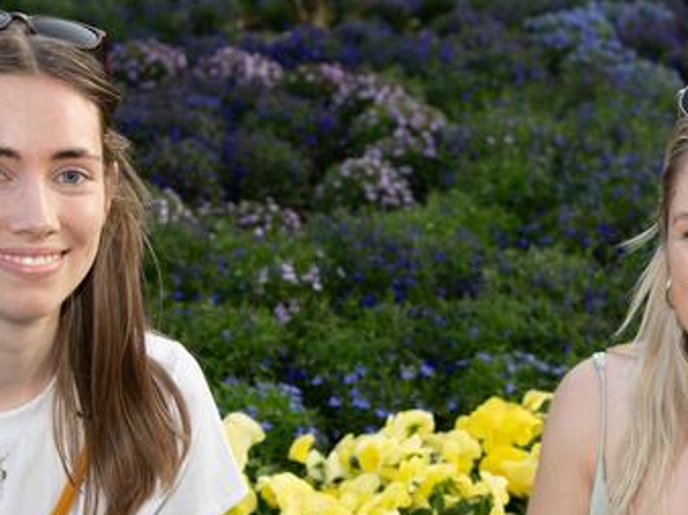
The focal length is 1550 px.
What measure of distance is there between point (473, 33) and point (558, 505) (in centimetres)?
691

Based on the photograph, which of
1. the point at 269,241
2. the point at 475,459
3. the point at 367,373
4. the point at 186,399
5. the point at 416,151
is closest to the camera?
the point at 186,399

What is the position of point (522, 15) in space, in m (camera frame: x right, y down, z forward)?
(1.13, -1.54, 9.94)

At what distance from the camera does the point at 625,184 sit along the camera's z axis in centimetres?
641

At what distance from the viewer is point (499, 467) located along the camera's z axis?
3.59 m

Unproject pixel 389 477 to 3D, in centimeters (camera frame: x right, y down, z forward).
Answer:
(10, 50, 352)

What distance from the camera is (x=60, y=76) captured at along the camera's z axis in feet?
7.30

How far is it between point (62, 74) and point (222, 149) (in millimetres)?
4760

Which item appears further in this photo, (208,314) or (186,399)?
(208,314)

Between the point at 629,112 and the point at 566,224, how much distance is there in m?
1.48

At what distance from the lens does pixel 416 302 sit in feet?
17.9

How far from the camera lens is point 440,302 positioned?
529cm

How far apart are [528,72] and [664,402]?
6.17 meters

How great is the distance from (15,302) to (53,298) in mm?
58

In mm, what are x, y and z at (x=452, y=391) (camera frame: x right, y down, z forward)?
(341, 420, 4847)

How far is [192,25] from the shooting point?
9.71 meters

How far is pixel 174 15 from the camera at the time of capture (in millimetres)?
9672

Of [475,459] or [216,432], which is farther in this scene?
[475,459]

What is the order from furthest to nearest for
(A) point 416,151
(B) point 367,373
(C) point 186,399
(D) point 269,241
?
(A) point 416,151 > (D) point 269,241 > (B) point 367,373 > (C) point 186,399

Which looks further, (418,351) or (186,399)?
(418,351)

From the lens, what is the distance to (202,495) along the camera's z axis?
241cm

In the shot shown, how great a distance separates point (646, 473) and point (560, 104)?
18.2 feet

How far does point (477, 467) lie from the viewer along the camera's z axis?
394cm
